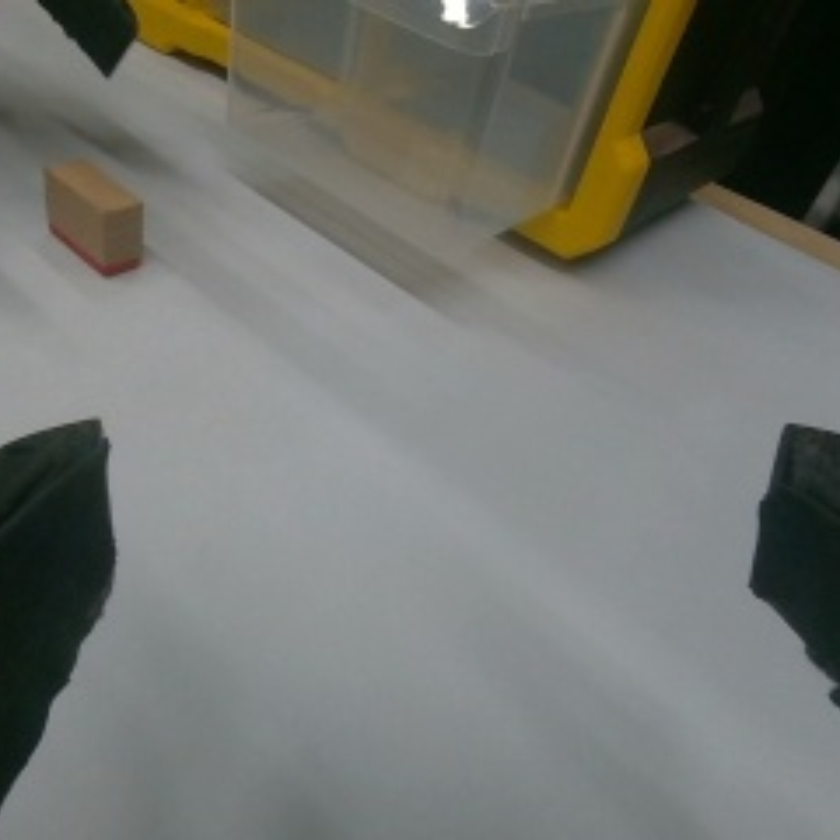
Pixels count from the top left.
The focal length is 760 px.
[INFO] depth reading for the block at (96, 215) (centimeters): 23.5
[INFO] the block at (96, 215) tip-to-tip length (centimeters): 3.9
